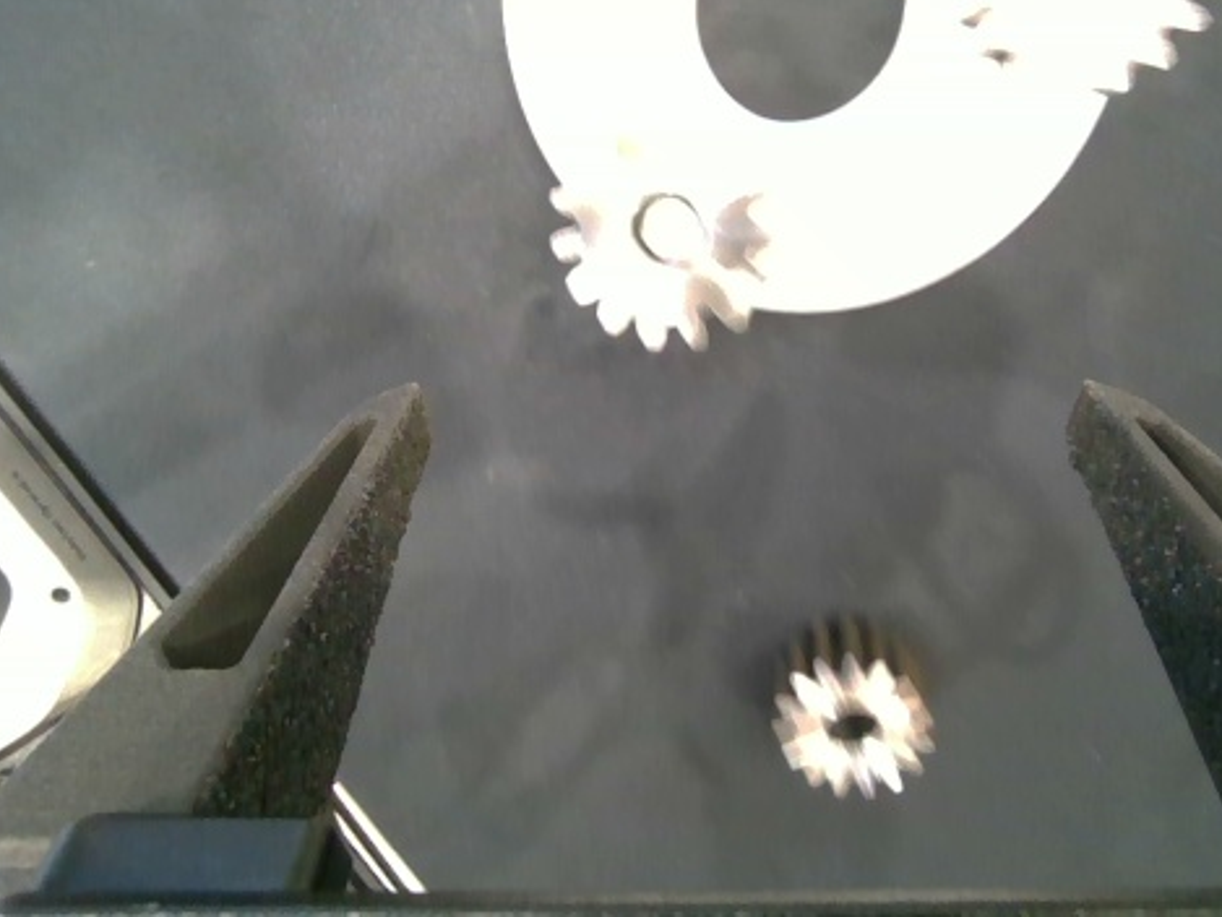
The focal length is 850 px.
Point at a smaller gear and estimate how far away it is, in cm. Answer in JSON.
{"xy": [655, 248], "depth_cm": 21.4}
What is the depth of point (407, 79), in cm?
21.2
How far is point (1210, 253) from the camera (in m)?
0.203
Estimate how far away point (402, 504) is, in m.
0.113
